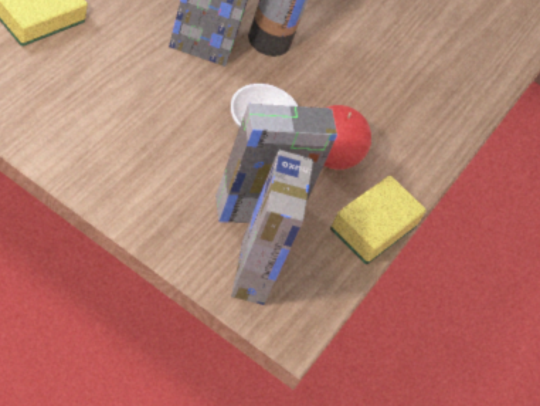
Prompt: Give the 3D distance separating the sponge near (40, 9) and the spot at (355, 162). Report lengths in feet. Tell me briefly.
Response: They're about 1.4 feet apart.

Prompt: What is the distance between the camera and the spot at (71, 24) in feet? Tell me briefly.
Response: Approximately 4.7 feet.

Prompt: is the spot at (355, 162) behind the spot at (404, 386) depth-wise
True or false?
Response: False

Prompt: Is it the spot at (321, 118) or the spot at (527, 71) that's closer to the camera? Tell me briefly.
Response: The spot at (321, 118), by the look of it.

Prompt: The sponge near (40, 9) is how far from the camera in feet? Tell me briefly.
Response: Around 4.6 feet.

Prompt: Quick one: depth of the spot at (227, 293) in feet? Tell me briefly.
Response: The camera is 4.2 feet from the spot at (227, 293).

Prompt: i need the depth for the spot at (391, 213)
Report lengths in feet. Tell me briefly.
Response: Approximately 4.4 feet.

